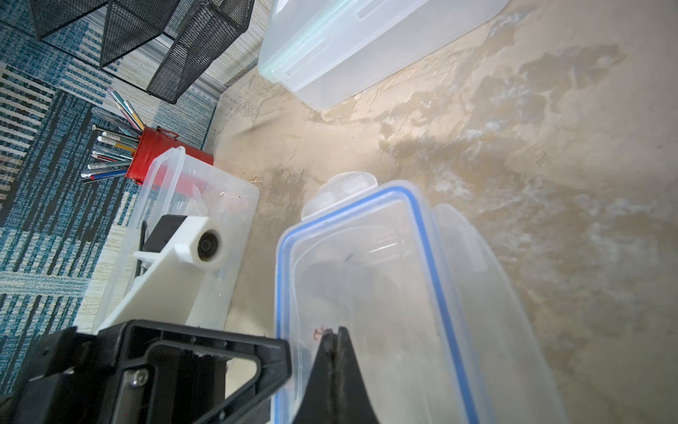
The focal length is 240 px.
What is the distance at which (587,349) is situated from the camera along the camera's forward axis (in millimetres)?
94

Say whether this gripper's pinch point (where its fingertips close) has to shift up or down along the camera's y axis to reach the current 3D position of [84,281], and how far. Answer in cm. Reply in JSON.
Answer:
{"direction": "down", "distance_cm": 8.8}

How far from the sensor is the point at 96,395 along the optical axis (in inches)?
4.05

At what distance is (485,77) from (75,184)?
699 millimetres

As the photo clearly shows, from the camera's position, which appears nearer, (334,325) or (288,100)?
(334,325)

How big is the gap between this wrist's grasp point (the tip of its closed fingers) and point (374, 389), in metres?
0.072

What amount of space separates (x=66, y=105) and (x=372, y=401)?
0.700 meters

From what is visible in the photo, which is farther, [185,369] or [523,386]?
[185,369]

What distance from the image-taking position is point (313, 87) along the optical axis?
21.4 cm

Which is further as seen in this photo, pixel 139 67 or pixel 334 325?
pixel 139 67

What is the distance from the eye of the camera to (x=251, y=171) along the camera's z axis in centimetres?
34.6

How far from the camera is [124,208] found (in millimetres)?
532

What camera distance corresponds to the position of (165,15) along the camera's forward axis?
435mm

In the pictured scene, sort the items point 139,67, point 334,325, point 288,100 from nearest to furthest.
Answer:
point 334,325 → point 288,100 → point 139,67

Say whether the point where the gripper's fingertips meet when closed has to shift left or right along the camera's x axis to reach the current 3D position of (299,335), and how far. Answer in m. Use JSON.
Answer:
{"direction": "left", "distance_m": 0.021}

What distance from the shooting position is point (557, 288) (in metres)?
0.104

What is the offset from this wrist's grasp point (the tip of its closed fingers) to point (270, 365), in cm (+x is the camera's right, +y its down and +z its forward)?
(-3.3, 2.3, 2.6)

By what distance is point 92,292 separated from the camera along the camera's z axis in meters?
0.501

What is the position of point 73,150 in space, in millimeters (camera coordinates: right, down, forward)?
(-520, -111, 474)

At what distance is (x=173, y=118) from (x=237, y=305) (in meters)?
0.527

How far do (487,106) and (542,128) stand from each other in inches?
1.27

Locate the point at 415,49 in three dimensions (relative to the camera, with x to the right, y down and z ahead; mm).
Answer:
(59, -110, 175)

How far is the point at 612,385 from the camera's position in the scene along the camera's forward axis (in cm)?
8.8

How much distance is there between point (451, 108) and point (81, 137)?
676 millimetres

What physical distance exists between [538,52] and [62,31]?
0.753m

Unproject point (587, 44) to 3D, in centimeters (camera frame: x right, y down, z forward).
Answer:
(12.7, -7.7, 11.9)

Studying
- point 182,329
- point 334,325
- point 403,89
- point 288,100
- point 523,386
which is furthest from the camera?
point 288,100
